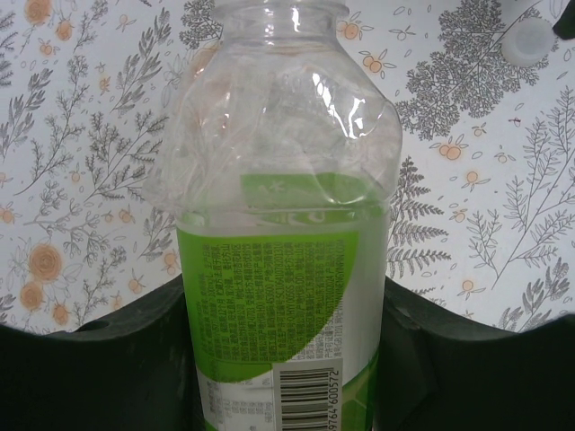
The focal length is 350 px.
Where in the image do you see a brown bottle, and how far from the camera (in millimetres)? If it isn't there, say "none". none
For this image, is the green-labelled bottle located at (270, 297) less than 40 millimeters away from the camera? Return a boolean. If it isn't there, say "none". false
